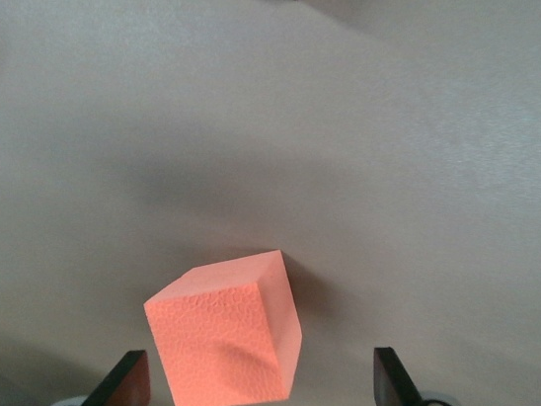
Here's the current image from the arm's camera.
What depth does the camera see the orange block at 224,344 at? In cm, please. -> Around 17.2 cm.
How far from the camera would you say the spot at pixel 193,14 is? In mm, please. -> Around 222 mm.
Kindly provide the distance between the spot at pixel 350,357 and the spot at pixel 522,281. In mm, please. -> Around 107 mm.
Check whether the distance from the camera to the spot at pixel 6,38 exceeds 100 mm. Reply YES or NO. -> YES.
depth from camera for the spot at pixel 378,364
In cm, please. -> Around 13.5 cm.
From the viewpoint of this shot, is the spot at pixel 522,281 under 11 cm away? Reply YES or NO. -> NO.
